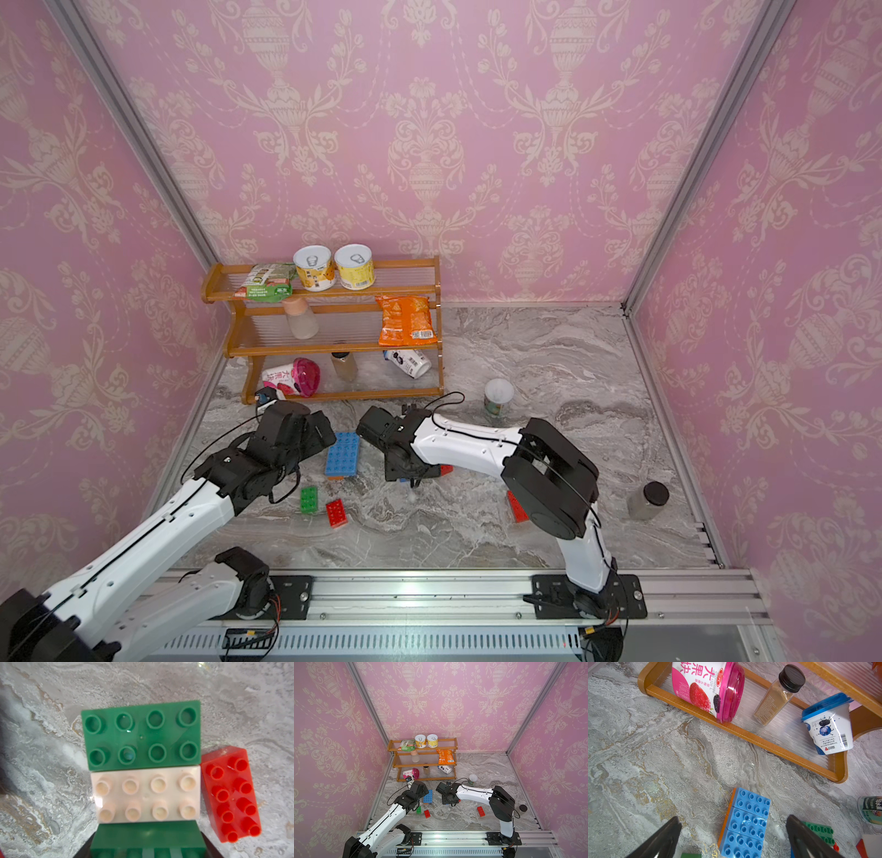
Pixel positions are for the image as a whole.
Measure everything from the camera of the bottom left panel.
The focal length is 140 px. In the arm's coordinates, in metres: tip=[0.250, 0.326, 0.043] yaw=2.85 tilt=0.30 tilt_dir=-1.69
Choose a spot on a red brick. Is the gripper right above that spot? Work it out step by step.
Red brick: pixel (230, 794)
Spot straight below the gripper: (149, 814)
Offset right in the image ≈ 0.060 m
Offset up in the image ≈ 0.027 m
Image right, in the arm's axes = (cos(yaw), sin(yaw)) = (cos(2.85), sin(2.85)) = (-0.958, 0.287)
Image up, in the arm's axes = (-sin(yaw), cos(yaw)) = (-0.287, -0.958)
Move = offset right * image right + offset up * image up = 0.060 * (-0.958, 0.287) + 0.027 * (-0.287, -0.958) = (-0.065, -0.009) m
New position = tip + move = (0.250, 0.326) + (-0.065, -0.009) = (0.185, 0.317) m
Distance to move = sqrt((-0.065)^2 + (-0.009)^2) = 0.066 m
Lined up (within 0.02 m)? 0.066 >= 0.02, so no
